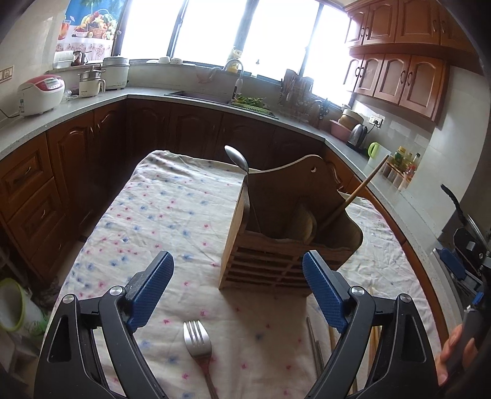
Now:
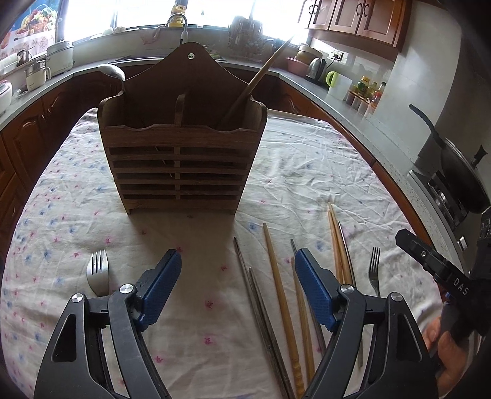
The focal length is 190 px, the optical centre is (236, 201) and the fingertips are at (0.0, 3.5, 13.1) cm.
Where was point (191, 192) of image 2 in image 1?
[286, 283]
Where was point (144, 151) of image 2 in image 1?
[269, 255]
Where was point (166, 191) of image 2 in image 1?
[267, 280]
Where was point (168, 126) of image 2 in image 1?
[298, 242]
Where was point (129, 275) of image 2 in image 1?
[228, 346]
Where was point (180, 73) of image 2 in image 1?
[300, 183]
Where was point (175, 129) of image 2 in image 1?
[303, 246]
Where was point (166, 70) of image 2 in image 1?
[289, 177]
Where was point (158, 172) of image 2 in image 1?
[270, 269]
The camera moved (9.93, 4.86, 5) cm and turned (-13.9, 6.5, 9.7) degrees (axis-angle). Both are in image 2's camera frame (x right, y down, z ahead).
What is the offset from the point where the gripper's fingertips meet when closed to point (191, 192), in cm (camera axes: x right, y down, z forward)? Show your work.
Match in image 1: (286, 283)
Lens distortion: too large to triangulate
Depth: about 20.1 cm
Right of the camera = (x - centre x) * depth / focal length = (191 - 236) * 20.1 / 190 = -4.8 cm
Down from the camera = (y - centre y) * depth / focal length = (192 - 201) * 20.1 / 190 = -1.0 cm
Offset = (right, down, depth) - fingertips = (-4.8, -1.0, 20.1) - (0.0, 3.5, 13.1) = (-4.8, -4.5, 7.0) cm
Between the fingers? no
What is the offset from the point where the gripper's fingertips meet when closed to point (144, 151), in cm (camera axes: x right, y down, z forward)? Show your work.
Match in image 1: (269, 255)
Lens distortion: too large to triangulate
Depth: about 15.3 cm
Right of the camera: about -8.3 cm
Down from the camera: about -4.5 cm
Offset = (right, down, depth) - fingertips = (-8.3, -4.5, 15.3) - (0.0, 3.5, 13.1) = (-8.3, -8.0, 2.2) cm
Between the fingers? no
